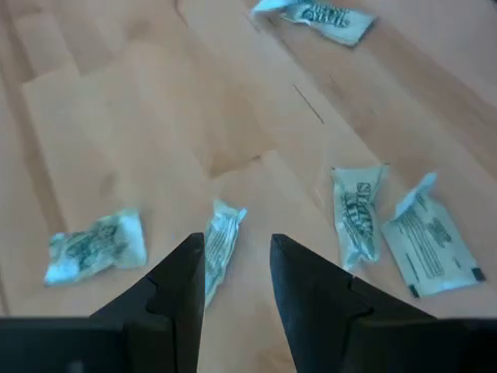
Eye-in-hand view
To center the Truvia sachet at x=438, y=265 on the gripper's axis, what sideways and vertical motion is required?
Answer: 10.1 cm to the right and 3.4 cm down
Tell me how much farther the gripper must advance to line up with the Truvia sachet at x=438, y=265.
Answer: roughly 4.2 cm
